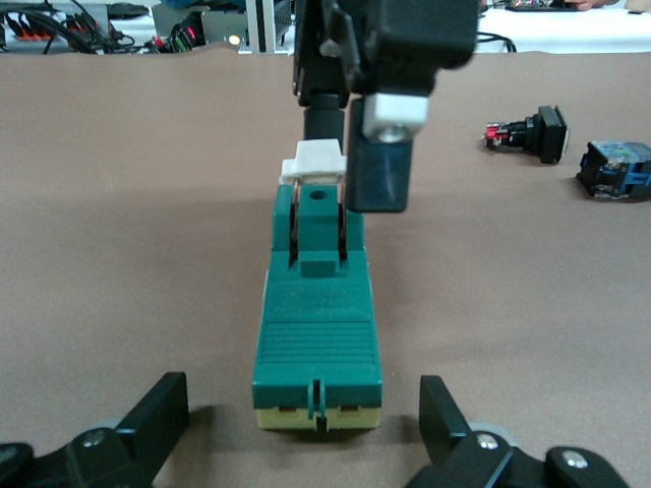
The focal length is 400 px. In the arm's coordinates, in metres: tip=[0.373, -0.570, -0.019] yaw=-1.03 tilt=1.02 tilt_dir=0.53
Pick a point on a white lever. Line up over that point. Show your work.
White lever: at (314, 162)
Where the gripper would land: (303, 397)
Error right in the image ≈ 0.004 m
Error up in the image ≈ 0.090 m
Image right, in the arm's axes = (cos(yaw), sin(yaw)) = (cos(-1.03), sin(-1.03)) = (0.515, -0.857)
Image up, in the arm's axes = (-sin(yaw), cos(yaw)) = (0.857, 0.515)
Move = error right * image right + error up * image up = 0.004 * (0.515, -0.857) + 0.090 * (0.857, 0.515) = (0.079, 0.043) m
New position = tip + move = (0.373, -0.570) + (0.079, 0.043) = (0.452, -0.527) m
Distance to move = sqrt(0.079^2 + 0.043^2) = 0.090 m
Lined up before moving (within 0.02 m)? 0.090 >= 0.02, so no
